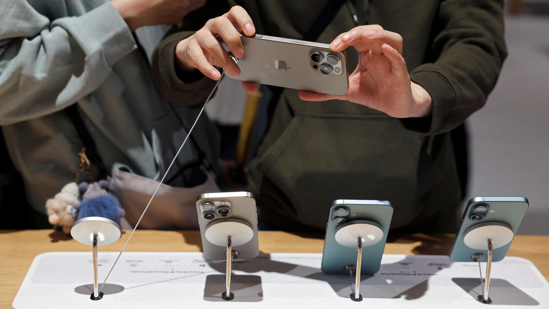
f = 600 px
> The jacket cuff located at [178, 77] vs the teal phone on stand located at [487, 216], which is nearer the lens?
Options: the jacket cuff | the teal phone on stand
the teal phone on stand
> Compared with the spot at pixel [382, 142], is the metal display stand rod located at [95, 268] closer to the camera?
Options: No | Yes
Yes
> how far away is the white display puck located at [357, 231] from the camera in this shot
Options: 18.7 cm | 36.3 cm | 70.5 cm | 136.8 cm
70.5 cm
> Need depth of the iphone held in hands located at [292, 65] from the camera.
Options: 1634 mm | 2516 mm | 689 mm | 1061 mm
689 mm
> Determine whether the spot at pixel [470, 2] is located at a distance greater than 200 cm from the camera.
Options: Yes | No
No
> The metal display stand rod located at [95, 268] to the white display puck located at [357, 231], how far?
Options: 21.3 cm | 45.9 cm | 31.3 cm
31.3 cm
